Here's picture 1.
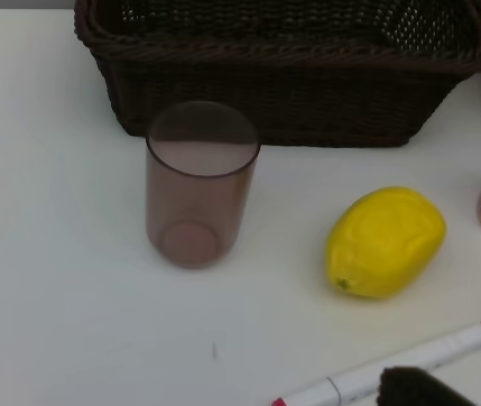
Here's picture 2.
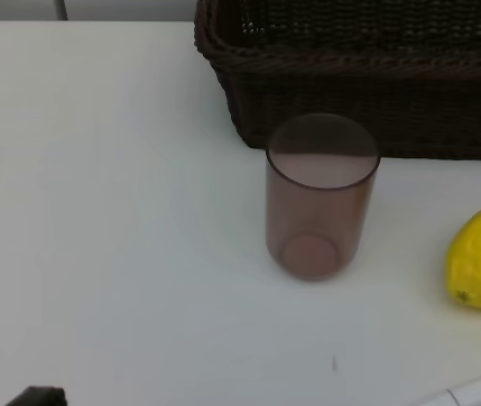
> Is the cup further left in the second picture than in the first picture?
No.
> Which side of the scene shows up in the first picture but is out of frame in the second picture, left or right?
Right.
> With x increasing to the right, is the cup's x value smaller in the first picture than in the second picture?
Yes.
